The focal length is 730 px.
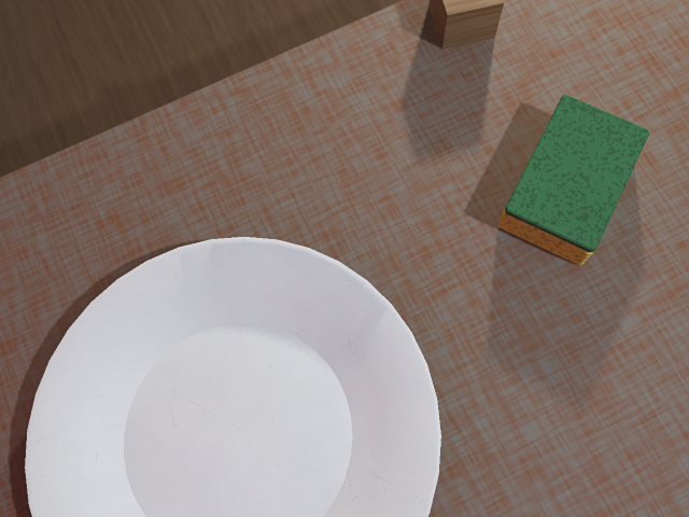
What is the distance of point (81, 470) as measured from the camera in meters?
0.43

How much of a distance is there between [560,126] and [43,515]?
388 millimetres

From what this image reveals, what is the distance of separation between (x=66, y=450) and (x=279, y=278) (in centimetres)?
16.2

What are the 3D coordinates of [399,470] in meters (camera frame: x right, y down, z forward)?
(0.032, 0.122, 0.422)

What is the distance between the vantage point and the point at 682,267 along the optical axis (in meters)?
0.47

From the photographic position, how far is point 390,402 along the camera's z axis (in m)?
0.44

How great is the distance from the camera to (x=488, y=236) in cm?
48.0

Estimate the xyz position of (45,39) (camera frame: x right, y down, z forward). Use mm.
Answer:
(-555, -407, 1361)

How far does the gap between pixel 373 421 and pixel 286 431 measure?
52 mm

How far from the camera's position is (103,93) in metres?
1.32

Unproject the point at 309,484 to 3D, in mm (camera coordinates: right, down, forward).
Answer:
(-21, 133, 432)

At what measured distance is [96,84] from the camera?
1.33 meters

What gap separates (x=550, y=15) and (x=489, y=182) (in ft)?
0.46

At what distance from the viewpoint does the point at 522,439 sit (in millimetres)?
439

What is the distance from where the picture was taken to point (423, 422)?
0.42m

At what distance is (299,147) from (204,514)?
9.63 inches

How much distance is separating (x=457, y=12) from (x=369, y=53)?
70 mm

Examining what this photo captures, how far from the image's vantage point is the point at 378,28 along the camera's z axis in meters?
0.53

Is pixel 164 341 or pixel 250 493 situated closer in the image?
pixel 250 493
